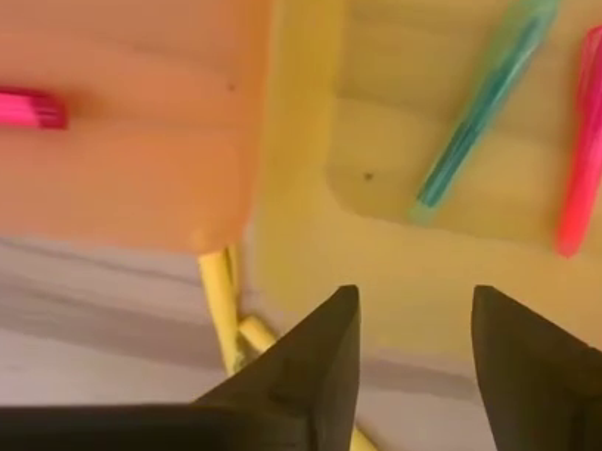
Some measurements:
To bring the pink marker @ (598, 127) and the gripper together by moving only the gripper, which way should it go in the camera view: right or left?
Answer:
right
If a vertical crop line were drawn between the green marker @ (489, 98) and the pink marker @ (598, 127), which side, right or left, should you keep to retain the pink marker @ (598, 127)?
Answer:
right
